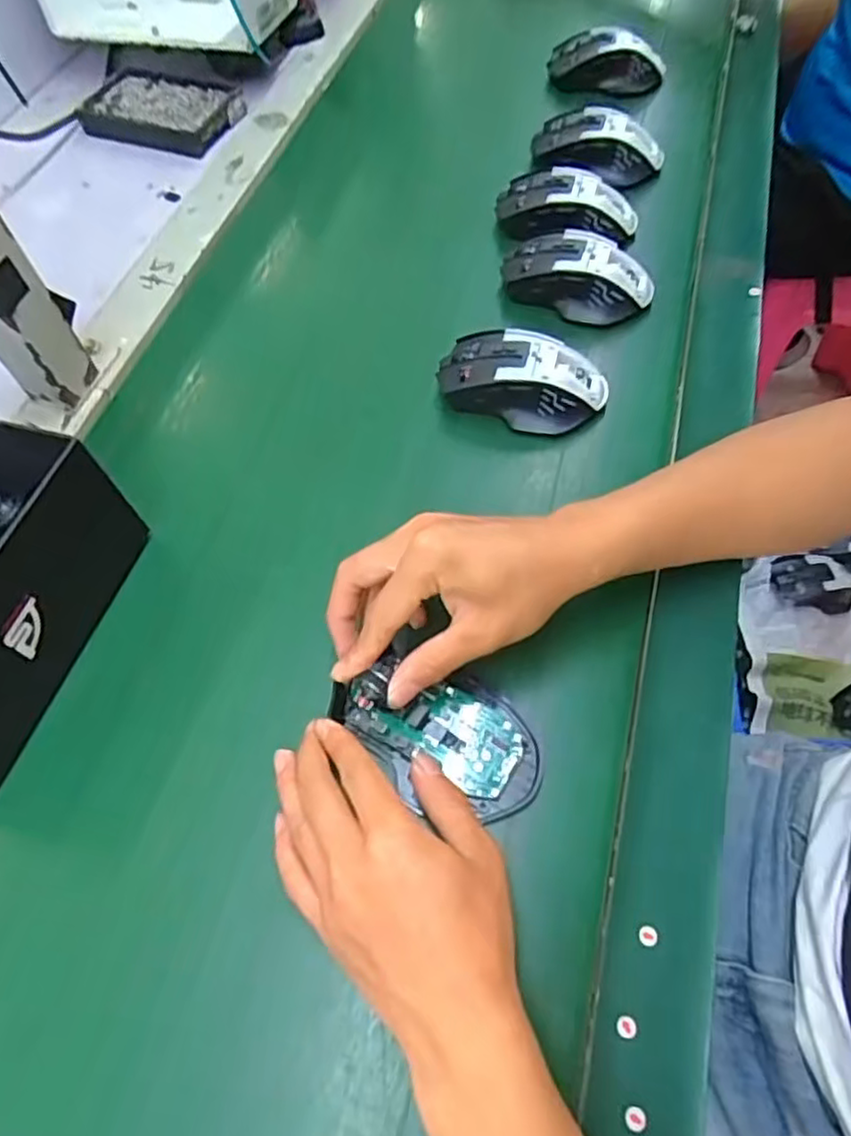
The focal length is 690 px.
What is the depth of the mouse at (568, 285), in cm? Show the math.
Edge pixels: (509, 251), (651, 304)
Actual span ≈ 11.8 cm
Span in the image = √((651 − 509)² + (304 − 251)²) = 152 px
Distance = focal length × actual span / span in the image = 690 × 11.8 / 152 = 53.6 cm
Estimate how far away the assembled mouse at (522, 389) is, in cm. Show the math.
Edge pixels: (443, 357), (602, 413)
Actual span ≈ 11.8 cm
Span in the image = √((602 − 443)² + (413 − 357)²) = 169 px
Distance = focal length × actual span / span in the image = 690 × 11.8 / 169 = 48.2 cm
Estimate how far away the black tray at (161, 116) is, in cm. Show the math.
Edge pixels: (86, 101), (234, 125)
Actual span ≈ 14.9 cm
Span in the image = √((234 − 86)² + (125 − 101)²) = 150 px
Distance = focal length × actual span / span in the image = 690 × 14.9 / 150 = 68.5 cm
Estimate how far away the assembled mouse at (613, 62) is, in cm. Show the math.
Edge pixels: (549, 57), (665, 68)
Actual span ≈ 12.0 cm
Span in the image = √((665 − 549)² + (68 − 57)²) = 117 px
Distance = focal length × actual span / span in the image = 690 × 12.0 / 117 = 70.8 cm
